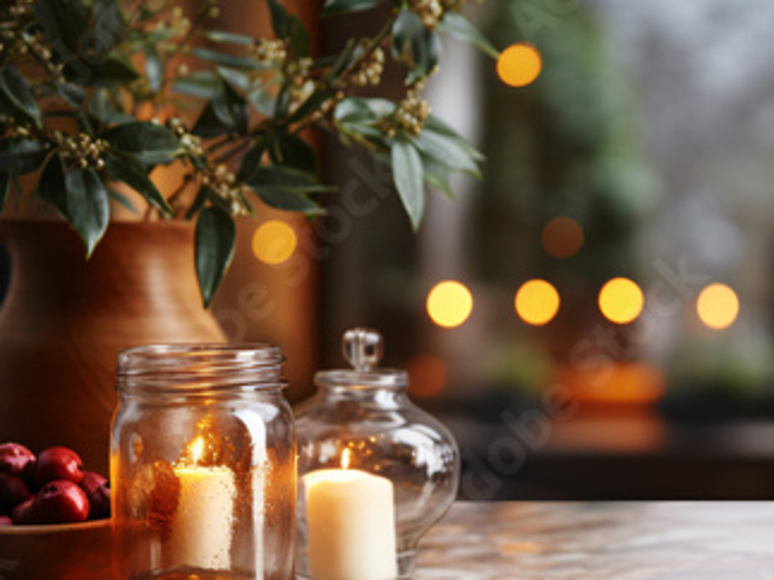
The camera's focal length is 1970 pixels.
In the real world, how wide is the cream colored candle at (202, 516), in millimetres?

about 26 mm

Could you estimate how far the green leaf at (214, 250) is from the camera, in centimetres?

about 100.5 cm

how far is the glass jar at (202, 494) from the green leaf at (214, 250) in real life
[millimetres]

about 156 mm

